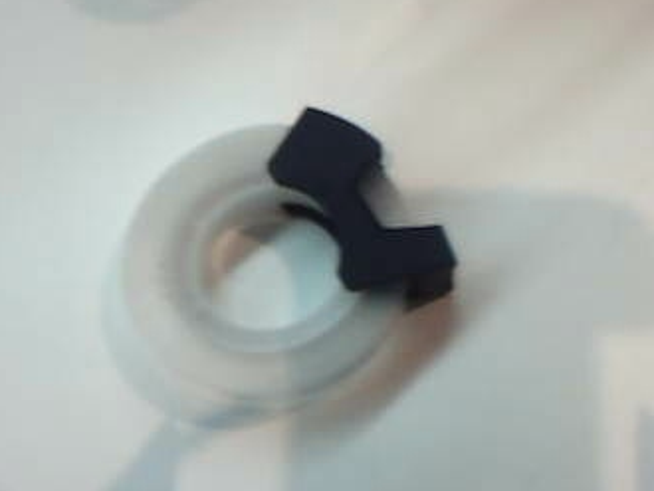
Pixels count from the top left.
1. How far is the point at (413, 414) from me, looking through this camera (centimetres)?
Approximately 16.0 centimetres.
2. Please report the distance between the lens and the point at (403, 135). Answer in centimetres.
Approximately 17.8 centimetres.
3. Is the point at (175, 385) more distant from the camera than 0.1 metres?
Yes.
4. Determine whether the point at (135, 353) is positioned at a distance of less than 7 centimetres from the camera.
No.
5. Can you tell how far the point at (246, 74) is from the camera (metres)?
Approximately 0.183 metres.
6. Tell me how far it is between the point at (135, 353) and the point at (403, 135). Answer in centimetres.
Approximately 6.4 centimetres.
